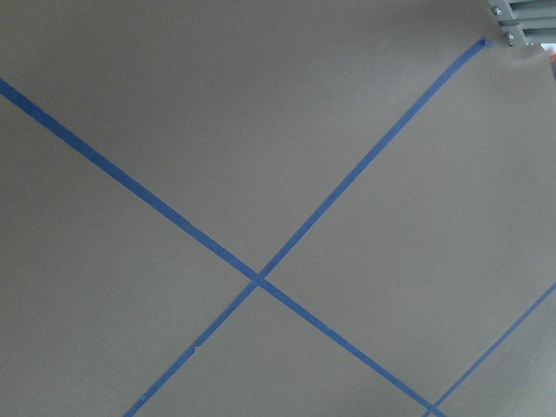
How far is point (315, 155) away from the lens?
0.412m

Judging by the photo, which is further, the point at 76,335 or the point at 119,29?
the point at 76,335

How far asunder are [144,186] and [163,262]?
8.1 cm

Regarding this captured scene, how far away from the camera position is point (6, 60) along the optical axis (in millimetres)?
303

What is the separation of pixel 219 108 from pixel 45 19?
146 millimetres

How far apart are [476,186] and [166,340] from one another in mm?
404

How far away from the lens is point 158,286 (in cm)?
40.6

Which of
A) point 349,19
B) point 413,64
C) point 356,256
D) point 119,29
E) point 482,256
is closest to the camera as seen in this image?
point 119,29

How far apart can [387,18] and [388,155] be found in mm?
135

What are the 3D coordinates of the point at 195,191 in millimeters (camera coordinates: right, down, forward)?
(-79, -18, 385)

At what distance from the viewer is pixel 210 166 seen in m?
0.381

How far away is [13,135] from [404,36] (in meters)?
0.361

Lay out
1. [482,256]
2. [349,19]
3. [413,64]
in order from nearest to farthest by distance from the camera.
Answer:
1. [349,19]
2. [413,64]
3. [482,256]

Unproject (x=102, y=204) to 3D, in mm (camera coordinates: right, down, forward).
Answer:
(-157, -6, 362)

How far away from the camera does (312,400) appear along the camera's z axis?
20.95 inches

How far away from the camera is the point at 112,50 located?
323 mm

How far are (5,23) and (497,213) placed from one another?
0.551 metres

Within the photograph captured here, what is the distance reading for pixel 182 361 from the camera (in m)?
0.446

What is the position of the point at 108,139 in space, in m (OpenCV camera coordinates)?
(-0.145, -0.061, 0.345)

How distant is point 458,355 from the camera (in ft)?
1.958

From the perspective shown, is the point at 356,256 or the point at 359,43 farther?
the point at 356,256

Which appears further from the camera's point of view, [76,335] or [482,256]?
[482,256]

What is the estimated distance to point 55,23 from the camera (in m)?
0.305
